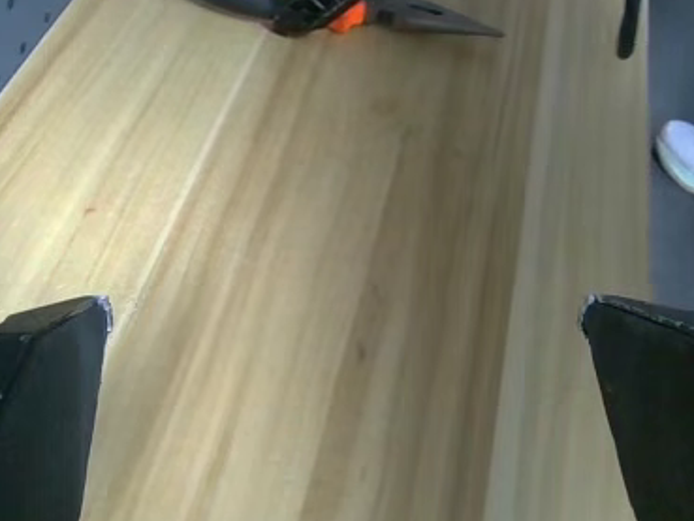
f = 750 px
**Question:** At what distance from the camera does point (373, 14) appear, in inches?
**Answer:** Its depth is about 14.9 in.

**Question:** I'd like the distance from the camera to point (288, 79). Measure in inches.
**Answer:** Roughly 13.9 in from the viewpoint.

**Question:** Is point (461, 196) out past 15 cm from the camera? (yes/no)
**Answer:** yes

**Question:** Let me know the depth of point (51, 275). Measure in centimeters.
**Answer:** That's 27.2 cm.

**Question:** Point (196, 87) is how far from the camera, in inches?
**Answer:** I'd say 13.4 in.

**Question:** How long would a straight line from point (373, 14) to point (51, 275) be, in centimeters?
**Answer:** They're about 21.0 cm apart.

